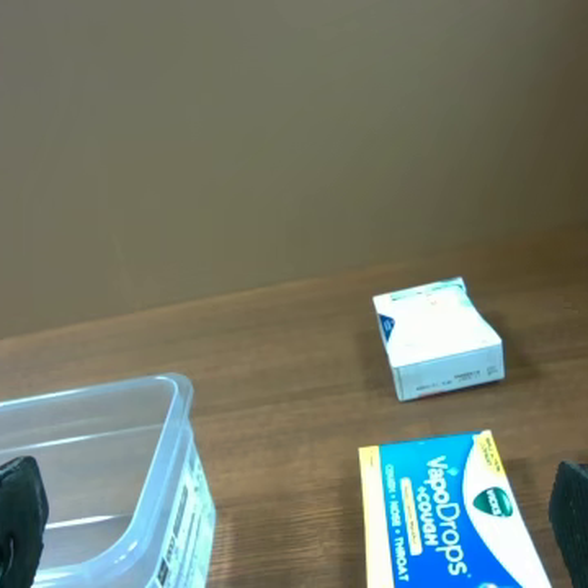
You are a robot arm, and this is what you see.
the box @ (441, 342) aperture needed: 3.1 inches.
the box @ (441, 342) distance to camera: 15.4 inches.
